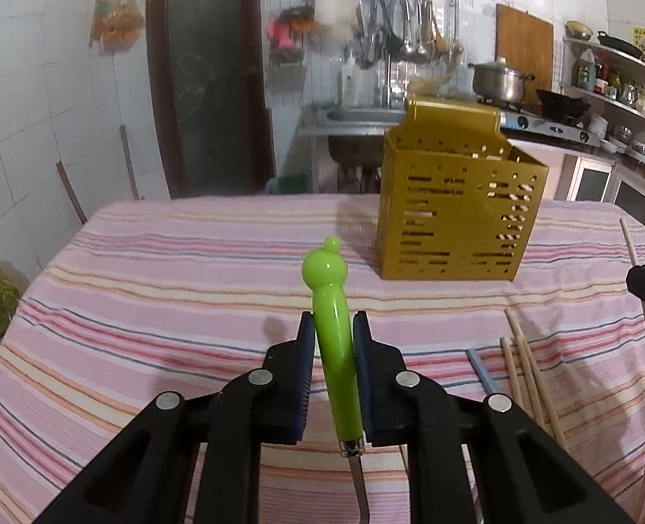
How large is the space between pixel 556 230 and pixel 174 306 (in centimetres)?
49.2

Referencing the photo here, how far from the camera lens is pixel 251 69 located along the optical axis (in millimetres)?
1227

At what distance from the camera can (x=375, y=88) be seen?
48.95 inches

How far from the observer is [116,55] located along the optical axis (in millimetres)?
1066

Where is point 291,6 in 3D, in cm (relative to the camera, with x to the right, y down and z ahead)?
(-15.9, -117.9, 102.3)

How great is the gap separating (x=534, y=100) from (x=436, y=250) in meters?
1.706

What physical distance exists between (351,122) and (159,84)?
1114mm

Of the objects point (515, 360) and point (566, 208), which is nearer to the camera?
point (515, 360)

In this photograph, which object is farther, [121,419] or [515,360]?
[515,360]

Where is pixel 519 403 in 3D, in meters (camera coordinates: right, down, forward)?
(0.140, 0.105, 0.166)

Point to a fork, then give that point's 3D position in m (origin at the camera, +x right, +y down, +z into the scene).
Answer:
(333, 326), at (0.004, 0.024, 0.111)

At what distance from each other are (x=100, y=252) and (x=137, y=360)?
207 mm

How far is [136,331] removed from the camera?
23.1 cm

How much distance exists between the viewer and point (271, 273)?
11.75 inches

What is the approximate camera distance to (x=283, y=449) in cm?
16.1

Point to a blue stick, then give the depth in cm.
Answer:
(479, 370), 19.4 cm

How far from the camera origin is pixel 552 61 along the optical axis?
3.544 ft

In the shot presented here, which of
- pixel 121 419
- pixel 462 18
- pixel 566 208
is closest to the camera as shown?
pixel 121 419

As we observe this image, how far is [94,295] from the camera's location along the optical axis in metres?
0.261
